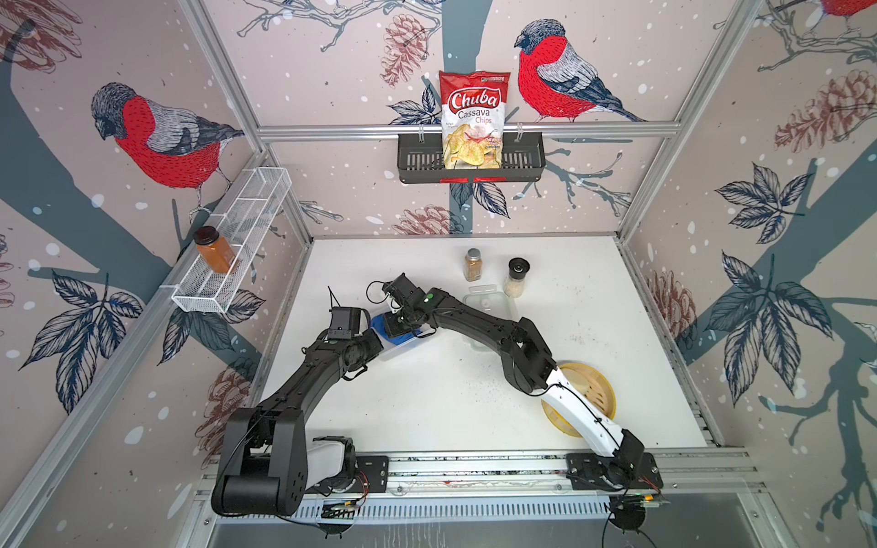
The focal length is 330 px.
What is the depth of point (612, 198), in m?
1.195
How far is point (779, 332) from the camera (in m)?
0.694
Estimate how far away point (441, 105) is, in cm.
87.5
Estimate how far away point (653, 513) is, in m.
0.705
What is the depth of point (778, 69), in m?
0.683
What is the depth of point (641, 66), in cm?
85.0
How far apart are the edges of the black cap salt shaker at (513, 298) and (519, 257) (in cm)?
13.7
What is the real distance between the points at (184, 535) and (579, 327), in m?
1.055
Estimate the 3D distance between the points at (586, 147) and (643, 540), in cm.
98.8
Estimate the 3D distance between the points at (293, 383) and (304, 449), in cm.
10.1
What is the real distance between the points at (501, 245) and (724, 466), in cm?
84.5
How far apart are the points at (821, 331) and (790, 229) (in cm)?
20.3
